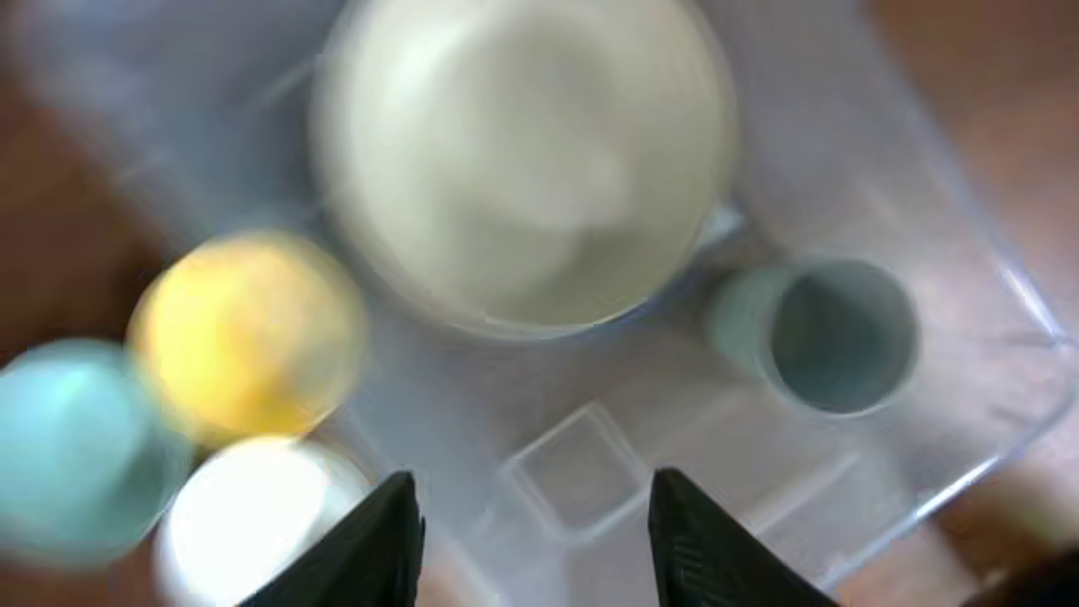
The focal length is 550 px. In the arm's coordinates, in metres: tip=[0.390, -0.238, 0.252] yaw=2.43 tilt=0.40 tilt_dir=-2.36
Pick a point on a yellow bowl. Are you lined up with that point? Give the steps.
Yellow bowl: at (250, 334)
Going straight down, the gripper lands at: (526, 334)
Offset right in the picture ≈ -0.176 m
Offset up in the picture ≈ -0.003 m
Picture right, in the arm's axes = (cos(yaw), sin(yaw)) = (cos(2.43), sin(2.43)) = (-0.757, 0.653)
Picture up, in the arm's axes = (-sin(yaw), cos(yaw)) = (-0.653, -0.757)
Move = offset right × picture right + offset up × picture up = -0.176 × (-0.757, 0.653) + (-0.003) × (-0.653, -0.757) = (0.135, -0.113) m
Target = tip + move = (0.390, -0.238) + (0.135, -0.113) = (0.525, -0.351) m
Distance to move = √(0.135² + (-0.113)²) = 0.176 m
Lined up (within 0.02 m)? 0.176 ≥ 0.02, so no
